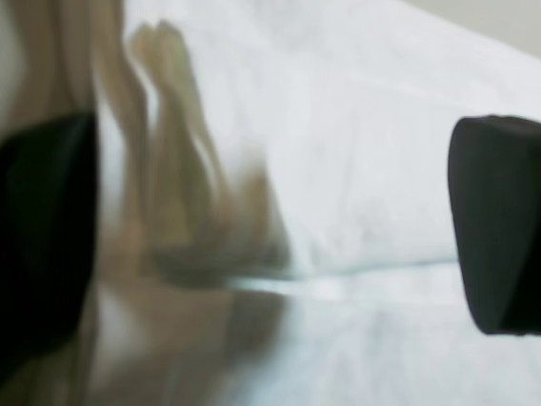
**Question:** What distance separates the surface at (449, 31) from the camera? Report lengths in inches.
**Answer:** Approximately 7.9 inches.

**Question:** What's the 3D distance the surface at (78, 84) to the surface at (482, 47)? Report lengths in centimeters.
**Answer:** Approximately 16.4 centimeters.

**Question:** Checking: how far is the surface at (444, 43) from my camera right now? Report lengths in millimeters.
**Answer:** Approximately 196 millimeters.

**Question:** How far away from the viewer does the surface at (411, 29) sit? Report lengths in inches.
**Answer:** Approximately 7.4 inches.

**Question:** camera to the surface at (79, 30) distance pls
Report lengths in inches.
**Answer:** Approximately 4.9 inches.

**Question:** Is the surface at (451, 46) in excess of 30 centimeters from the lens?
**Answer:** No.

